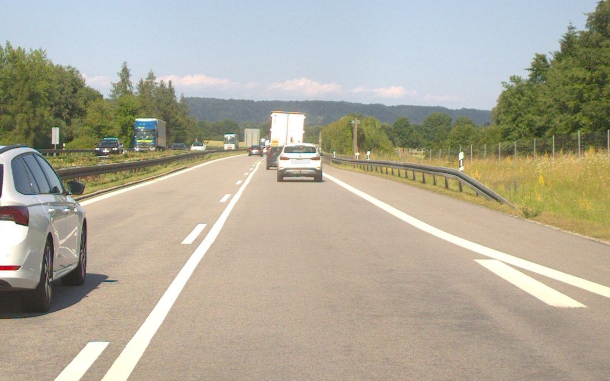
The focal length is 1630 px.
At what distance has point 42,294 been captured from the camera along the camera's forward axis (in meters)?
13.2

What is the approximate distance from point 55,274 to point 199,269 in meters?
5.55

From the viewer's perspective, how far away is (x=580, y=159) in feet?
180

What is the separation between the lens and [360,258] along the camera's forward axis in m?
21.1

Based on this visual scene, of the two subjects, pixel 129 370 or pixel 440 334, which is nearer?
pixel 129 370

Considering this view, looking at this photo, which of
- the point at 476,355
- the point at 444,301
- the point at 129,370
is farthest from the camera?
the point at 444,301

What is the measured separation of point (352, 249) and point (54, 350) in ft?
37.8

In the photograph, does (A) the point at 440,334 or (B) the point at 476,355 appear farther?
(A) the point at 440,334

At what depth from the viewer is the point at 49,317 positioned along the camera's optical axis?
14.0 metres

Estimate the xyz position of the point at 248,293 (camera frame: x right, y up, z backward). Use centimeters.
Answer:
(-56, -102, -1619)

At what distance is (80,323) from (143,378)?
313cm

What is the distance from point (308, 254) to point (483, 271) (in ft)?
10.8

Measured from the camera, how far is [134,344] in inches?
481

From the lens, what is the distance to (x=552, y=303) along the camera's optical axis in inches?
611

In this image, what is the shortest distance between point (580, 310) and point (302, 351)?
3.95m

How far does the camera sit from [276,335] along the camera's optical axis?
1281 cm

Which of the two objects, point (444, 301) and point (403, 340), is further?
point (444, 301)

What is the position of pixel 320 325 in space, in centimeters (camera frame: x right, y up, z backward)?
(13, -111, -1351)

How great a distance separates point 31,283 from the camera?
1256 centimetres

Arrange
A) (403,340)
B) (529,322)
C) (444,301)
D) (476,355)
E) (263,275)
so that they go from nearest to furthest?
(476,355), (403,340), (529,322), (444,301), (263,275)

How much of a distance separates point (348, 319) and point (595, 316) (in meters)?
2.21

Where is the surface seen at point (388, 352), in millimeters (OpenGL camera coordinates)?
(601, -1168, -11847)

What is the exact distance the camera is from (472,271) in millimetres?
19022
